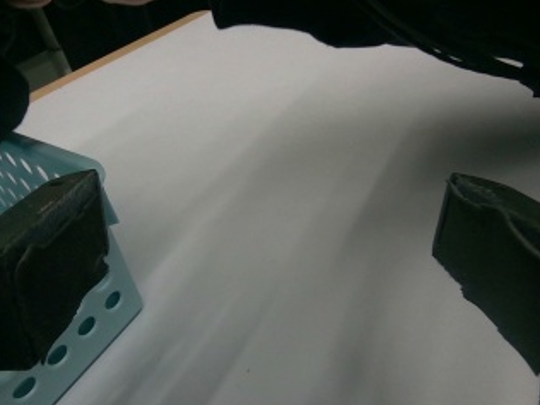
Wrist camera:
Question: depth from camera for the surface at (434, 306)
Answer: 170 mm

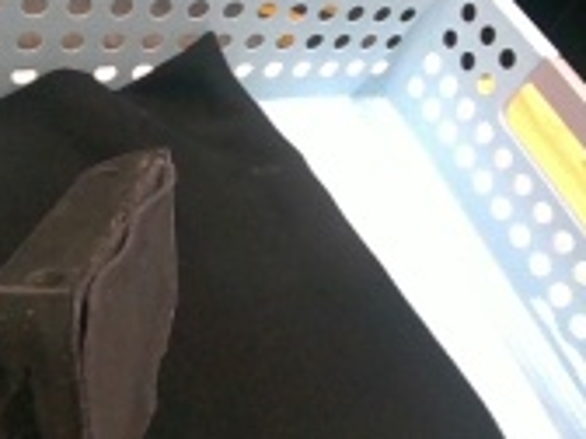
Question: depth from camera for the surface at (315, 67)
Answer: 340 mm

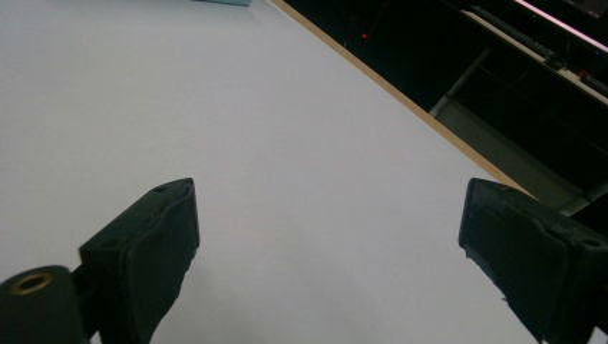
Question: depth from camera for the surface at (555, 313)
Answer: 63 mm

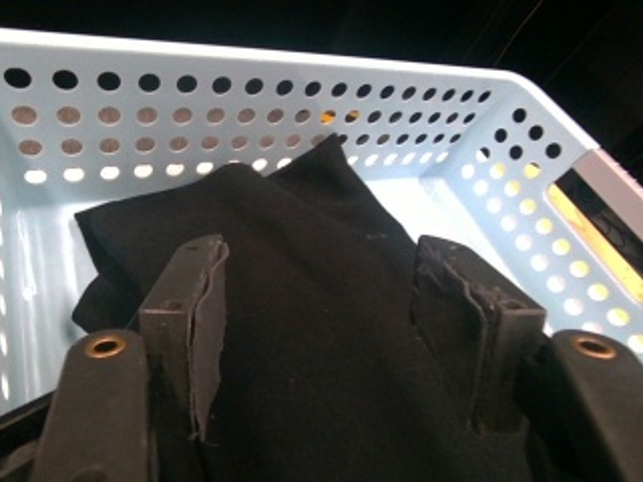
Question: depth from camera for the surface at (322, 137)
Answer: 234 mm

